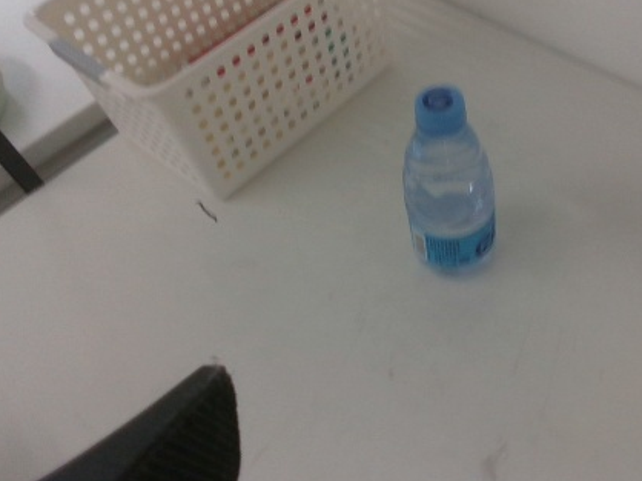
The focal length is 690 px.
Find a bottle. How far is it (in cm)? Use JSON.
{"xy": [449, 194], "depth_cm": 46.1}
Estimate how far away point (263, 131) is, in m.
0.60
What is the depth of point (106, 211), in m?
0.61
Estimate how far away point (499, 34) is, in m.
0.70
